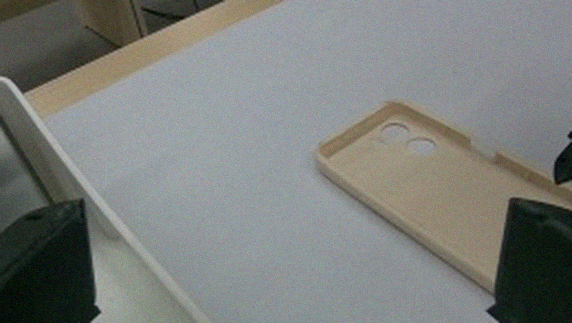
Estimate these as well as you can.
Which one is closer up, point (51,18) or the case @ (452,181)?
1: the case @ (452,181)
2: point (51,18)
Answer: 1: the case @ (452,181)
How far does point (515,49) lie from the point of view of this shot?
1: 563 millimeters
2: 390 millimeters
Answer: 2: 390 millimeters
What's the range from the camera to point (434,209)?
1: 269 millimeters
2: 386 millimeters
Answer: 1: 269 millimeters
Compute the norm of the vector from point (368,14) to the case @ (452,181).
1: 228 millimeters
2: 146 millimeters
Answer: 1: 228 millimeters
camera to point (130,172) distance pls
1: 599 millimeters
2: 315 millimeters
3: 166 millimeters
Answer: 2: 315 millimeters
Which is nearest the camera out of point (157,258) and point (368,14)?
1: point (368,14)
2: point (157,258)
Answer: 2: point (157,258)
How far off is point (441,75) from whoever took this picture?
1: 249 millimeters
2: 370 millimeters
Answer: 2: 370 millimeters
